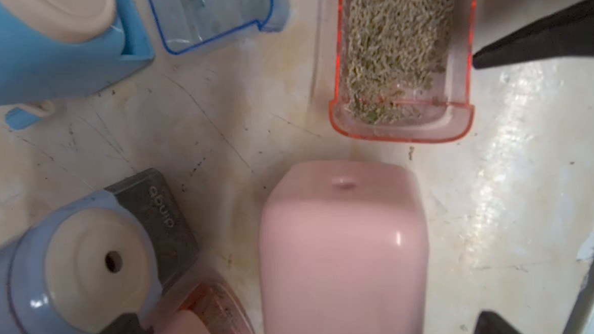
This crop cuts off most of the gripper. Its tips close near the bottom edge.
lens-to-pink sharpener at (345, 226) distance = 105 mm
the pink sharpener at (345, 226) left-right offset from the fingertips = 12 mm right
